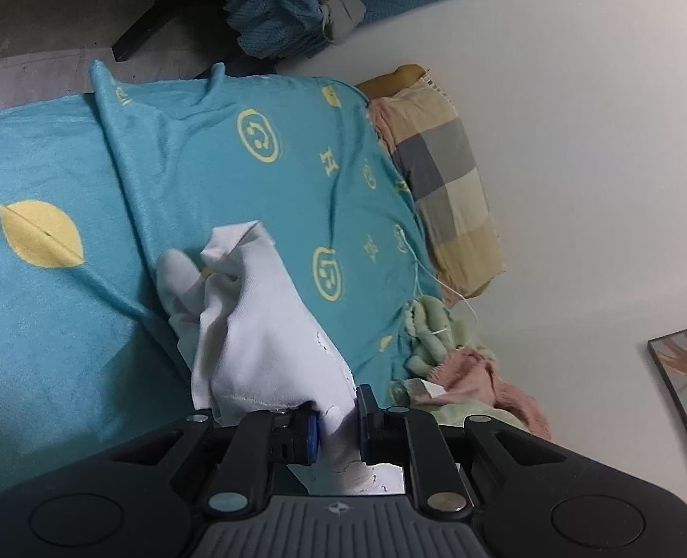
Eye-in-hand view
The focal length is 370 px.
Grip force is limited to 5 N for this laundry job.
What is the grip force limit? 5 N
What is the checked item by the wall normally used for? Resting your head on
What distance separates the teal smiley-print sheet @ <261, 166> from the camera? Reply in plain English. The teal smiley-print sheet @ <261, 166> appears at a camera distance of 16.4 inches.
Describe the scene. A black gripper is holding a crumpled white cloth over a bed with a teal sheet printed with yellow shapes and smiley faces. A checked pillow and some soft pink and pale green items lie along a plain pale wall. Part of a framed picture shows at the right edge.
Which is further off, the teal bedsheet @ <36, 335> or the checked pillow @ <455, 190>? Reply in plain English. Checking the teal bedsheet @ <36, 335> against the checked pillow @ <455, 190>, the farther from the camera turns out to be the checked pillow.
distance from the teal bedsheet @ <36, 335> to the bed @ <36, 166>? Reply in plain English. Taking depth into account, the teal bedsheet @ <36, 335> and the bed @ <36, 166> are 4.4 inches apart.
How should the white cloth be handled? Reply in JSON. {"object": "white cloth", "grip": "gentle but secure pinch", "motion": "lift slowly", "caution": "avoid snagging the sheet underneath"}
